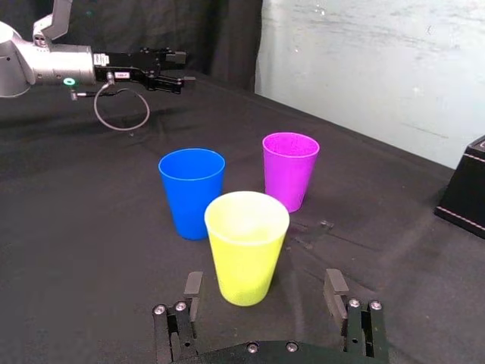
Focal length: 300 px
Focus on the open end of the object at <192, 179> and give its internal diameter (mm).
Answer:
61 mm
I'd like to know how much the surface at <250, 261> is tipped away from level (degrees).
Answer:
81°
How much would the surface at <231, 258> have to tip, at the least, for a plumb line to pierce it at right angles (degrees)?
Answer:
82°
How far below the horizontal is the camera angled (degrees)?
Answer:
33°
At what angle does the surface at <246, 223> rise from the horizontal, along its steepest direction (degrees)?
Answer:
74°
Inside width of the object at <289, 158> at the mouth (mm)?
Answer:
64 mm
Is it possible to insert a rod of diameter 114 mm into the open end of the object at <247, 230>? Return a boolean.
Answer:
false
